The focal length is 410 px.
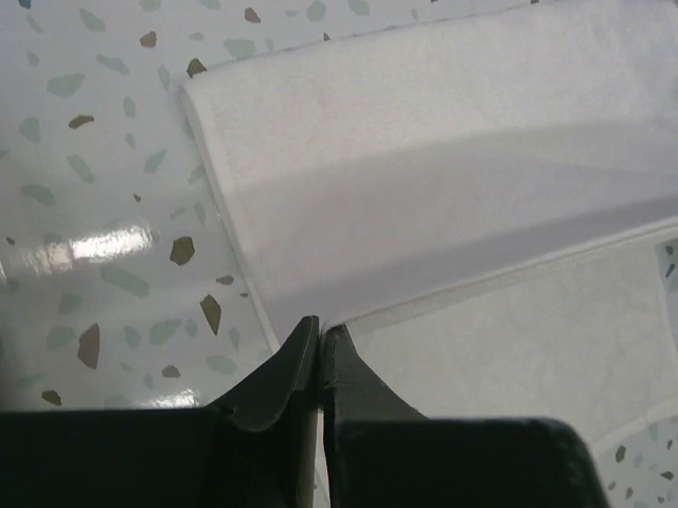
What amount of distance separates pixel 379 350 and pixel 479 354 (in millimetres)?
89

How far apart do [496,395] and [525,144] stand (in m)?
0.20

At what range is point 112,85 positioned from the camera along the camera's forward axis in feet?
0.81

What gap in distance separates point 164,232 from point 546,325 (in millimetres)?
307

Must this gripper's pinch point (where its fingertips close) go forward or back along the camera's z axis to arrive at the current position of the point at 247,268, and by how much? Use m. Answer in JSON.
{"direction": "forward", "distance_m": 0.128}

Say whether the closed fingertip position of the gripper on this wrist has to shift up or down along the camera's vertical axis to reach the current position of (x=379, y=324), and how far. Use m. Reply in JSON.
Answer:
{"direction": "down", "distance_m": 0.023}

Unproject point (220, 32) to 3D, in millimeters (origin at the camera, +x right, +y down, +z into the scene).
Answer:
(-81, -146, 265)

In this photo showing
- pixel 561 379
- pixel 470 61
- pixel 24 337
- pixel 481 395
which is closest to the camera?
pixel 24 337

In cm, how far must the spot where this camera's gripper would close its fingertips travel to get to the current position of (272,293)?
13.5

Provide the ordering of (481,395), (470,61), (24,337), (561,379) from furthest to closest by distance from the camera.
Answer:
1. (561,379)
2. (481,395)
3. (470,61)
4. (24,337)

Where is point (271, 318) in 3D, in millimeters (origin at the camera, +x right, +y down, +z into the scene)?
(-50, 41, 281)

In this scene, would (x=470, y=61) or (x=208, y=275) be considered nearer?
(x=208, y=275)

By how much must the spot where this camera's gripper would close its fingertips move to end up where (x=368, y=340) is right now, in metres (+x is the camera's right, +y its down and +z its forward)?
(0.024, 0.034, 0.145)

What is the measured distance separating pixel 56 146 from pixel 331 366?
239 millimetres

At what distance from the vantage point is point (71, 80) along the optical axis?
0.24 m

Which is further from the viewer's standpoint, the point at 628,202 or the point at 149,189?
the point at 628,202

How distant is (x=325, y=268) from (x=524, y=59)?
223mm

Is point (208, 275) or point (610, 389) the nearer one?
point (208, 275)

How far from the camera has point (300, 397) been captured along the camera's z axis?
81 mm

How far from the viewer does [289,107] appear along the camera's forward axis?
0.906 feet

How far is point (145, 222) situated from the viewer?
0.845 feet

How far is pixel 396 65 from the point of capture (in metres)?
0.29

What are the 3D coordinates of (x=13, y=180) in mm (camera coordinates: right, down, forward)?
(-192, -45, 236)

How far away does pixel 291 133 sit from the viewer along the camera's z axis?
0.28 metres

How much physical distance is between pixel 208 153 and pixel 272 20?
10.0 cm

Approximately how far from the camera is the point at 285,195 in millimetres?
276

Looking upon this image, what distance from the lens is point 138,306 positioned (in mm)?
258
